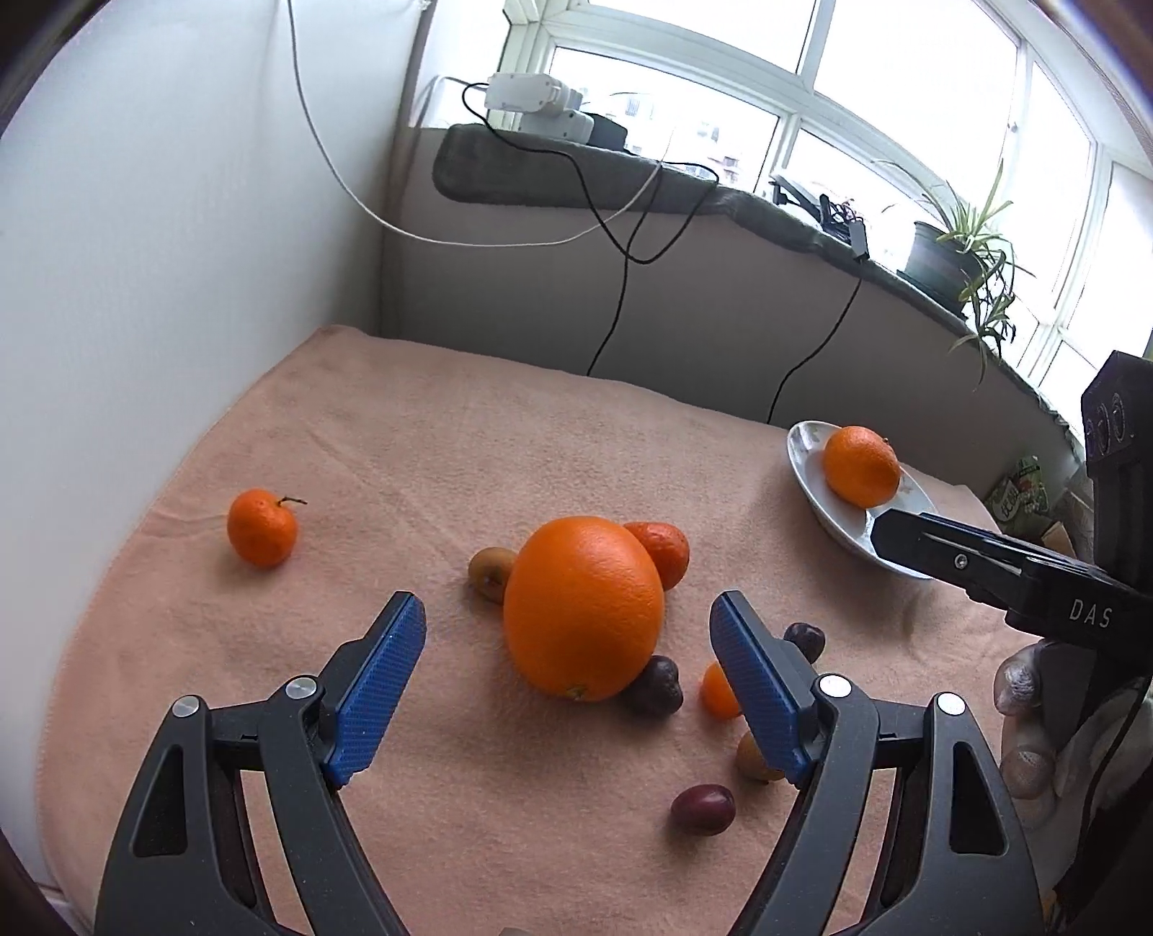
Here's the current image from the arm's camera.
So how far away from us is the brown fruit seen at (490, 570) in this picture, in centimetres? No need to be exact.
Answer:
19 centimetres
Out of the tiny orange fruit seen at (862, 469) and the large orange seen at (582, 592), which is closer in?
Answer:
the large orange
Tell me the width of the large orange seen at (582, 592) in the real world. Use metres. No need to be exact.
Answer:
0.06 metres
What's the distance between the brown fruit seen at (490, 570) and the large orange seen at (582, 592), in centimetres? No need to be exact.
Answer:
6 centimetres
